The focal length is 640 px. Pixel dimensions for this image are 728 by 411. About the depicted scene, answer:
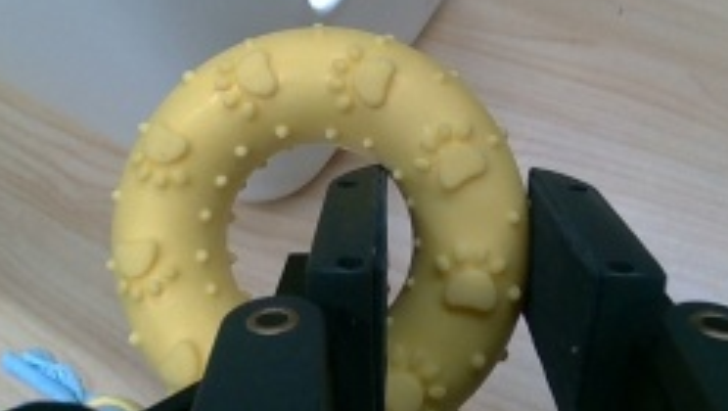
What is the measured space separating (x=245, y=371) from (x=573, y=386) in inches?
1.59

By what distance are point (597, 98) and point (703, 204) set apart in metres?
0.063

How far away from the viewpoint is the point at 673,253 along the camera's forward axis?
0.787ft

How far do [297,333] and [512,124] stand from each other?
8.69 inches

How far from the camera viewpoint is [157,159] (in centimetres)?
9.6

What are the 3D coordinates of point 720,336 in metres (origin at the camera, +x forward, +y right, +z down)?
(0.066, 0.038, 0.014)

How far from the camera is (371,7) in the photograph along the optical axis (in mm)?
222

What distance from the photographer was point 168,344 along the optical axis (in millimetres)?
96

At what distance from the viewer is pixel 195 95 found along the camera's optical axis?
9.7 centimetres

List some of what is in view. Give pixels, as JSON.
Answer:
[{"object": "yellow rubber ring toy", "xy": [297, 124]}]

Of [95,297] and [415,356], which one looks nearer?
[415,356]

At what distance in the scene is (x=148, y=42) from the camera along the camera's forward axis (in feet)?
0.547

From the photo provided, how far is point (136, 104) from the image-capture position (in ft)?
0.703

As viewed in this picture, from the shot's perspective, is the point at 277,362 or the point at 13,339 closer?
the point at 277,362

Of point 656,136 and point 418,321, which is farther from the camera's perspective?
point 656,136

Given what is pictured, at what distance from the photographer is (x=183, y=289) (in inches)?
3.79

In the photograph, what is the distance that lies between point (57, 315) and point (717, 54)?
0.302m

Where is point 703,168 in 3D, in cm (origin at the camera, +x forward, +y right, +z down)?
(25.3, 13.9, -1.5)
